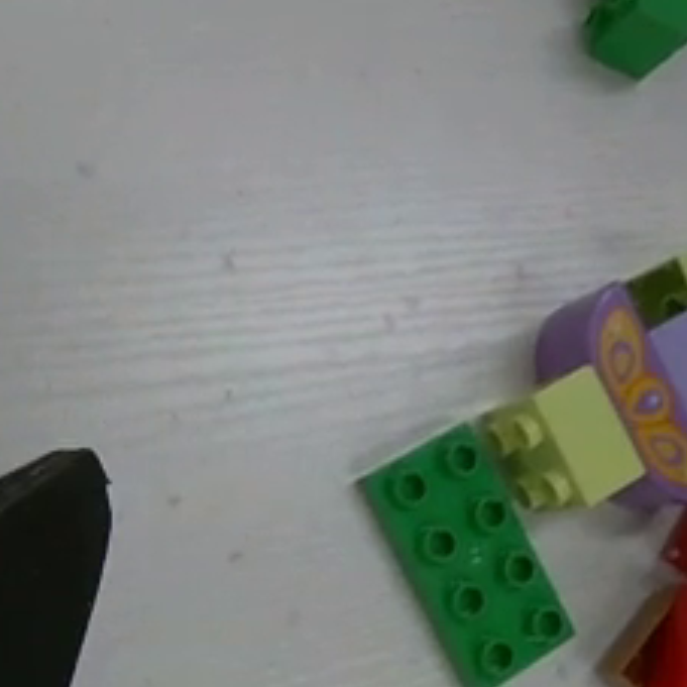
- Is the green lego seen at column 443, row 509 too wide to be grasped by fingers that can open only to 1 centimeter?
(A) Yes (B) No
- A
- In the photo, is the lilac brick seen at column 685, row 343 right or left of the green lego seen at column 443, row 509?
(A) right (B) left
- A
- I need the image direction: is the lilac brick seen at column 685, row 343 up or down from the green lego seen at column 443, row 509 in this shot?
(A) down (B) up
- B
